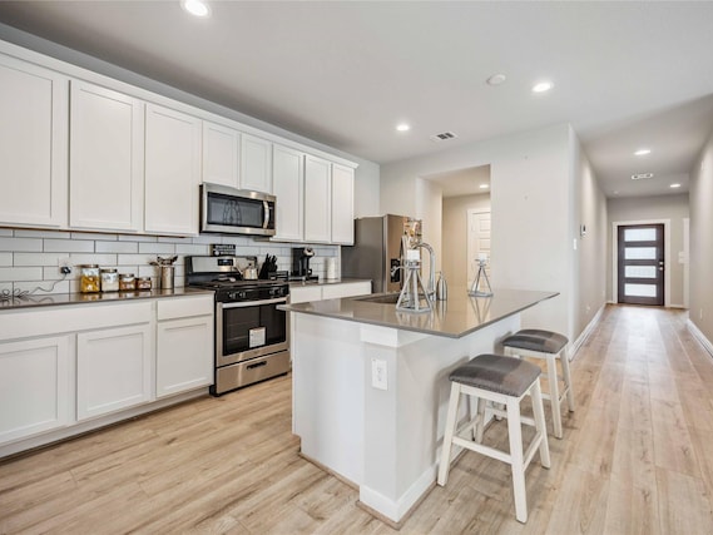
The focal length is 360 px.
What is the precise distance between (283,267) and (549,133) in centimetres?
342

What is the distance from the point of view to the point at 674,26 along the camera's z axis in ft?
7.48

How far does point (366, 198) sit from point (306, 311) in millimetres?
3943

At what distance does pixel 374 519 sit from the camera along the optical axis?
157 cm

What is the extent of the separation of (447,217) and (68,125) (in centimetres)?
611

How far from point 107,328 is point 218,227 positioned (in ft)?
3.98

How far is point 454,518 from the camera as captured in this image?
1572 millimetres

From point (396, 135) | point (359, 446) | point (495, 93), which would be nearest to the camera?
point (359, 446)

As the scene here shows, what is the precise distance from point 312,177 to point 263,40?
1.78m

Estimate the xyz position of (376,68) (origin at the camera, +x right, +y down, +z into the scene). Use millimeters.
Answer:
(161, -1575, 2811)

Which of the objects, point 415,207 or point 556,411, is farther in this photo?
point 415,207

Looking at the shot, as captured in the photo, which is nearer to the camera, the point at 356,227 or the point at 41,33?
the point at 41,33

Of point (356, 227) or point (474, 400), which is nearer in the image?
point (474, 400)

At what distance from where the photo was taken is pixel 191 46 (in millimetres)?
2545

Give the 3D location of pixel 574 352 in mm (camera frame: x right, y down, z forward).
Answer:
(2608, 1018, 4225)

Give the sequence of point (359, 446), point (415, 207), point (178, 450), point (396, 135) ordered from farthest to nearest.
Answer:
1. point (415, 207)
2. point (396, 135)
3. point (178, 450)
4. point (359, 446)

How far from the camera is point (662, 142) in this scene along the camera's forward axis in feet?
15.0

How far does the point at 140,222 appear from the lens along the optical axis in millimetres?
2739

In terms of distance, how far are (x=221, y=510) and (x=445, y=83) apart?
333 centimetres

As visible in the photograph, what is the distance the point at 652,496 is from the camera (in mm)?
1705

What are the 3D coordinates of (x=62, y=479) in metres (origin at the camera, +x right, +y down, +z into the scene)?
(-1.55, 1.11, 1.89)

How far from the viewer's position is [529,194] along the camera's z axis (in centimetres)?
417

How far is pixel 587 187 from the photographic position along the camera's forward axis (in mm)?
5198
